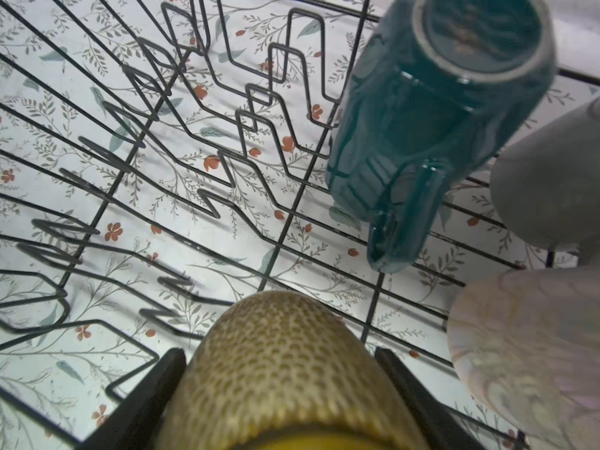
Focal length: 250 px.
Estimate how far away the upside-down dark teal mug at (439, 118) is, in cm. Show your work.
True span ≈ 7.1 cm
Edge pixels: (360, 56), (489, 158)
Span in the image = √((489 − 360)² + (158 − 56)²) = 164 px
Depth = focal length × true span ÷ span in the image = 250 × 7.1 ÷ 164 = 10.8 cm
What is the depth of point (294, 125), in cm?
24.1
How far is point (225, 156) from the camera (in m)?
0.238
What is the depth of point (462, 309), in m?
0.165
